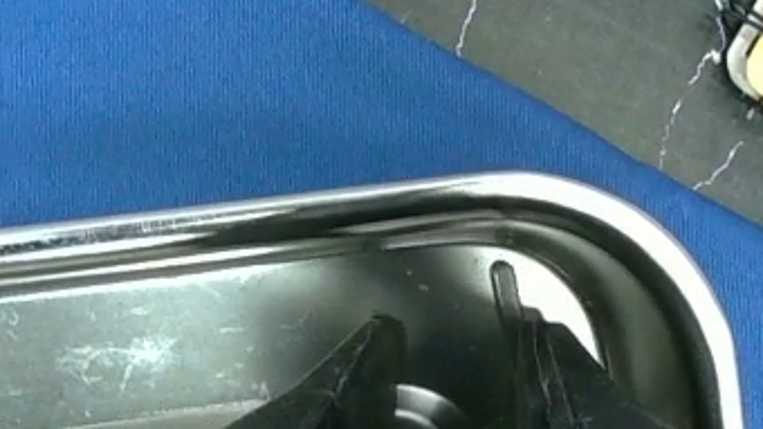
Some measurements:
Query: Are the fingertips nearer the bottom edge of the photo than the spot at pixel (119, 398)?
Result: No.
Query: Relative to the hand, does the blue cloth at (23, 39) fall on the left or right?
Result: Going by the photo, left.
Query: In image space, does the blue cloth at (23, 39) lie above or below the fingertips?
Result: The blue cloth at (23, 39) appears above the fingertips in the shot.
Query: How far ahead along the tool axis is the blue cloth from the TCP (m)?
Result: Something like 0.036 m.
